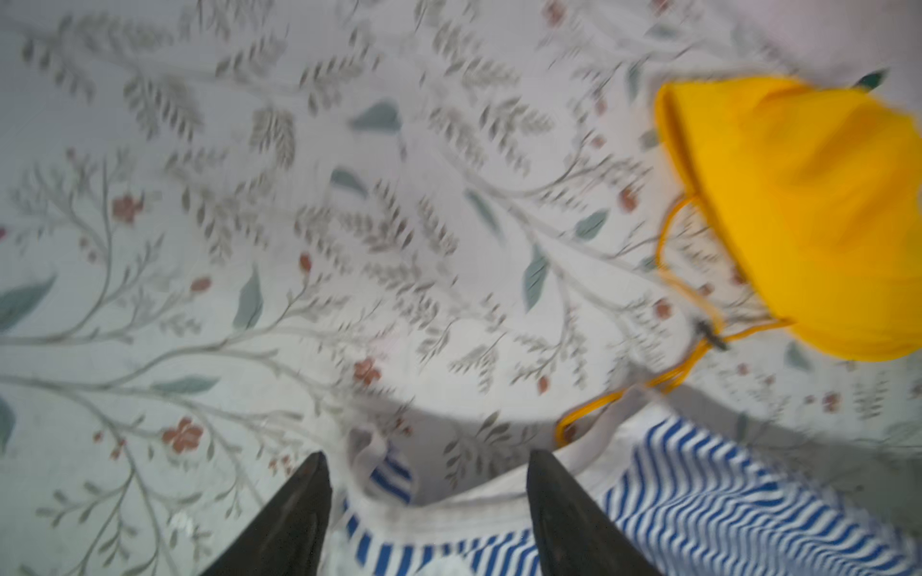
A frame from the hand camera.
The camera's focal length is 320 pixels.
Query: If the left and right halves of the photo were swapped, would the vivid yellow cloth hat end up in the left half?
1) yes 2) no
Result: 1) yes
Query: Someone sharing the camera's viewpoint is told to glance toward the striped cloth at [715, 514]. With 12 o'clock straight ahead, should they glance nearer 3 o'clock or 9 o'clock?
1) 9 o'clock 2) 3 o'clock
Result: 2) 3 o'clock
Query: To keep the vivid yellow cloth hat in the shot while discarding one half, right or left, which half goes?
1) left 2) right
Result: 1) left
